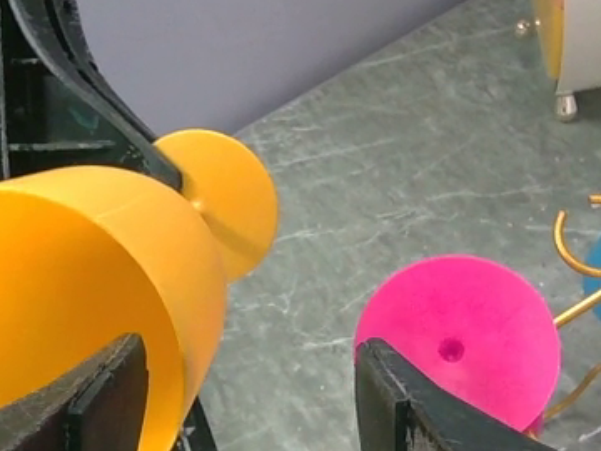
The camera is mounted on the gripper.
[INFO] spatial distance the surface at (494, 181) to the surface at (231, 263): 0.444 m
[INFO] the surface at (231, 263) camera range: 0.306 m
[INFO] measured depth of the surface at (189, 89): 0.798 m
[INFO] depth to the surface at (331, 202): 0.729 m
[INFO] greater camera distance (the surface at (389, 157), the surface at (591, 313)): the surface at (389, 157)
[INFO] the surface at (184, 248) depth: 0.173 m
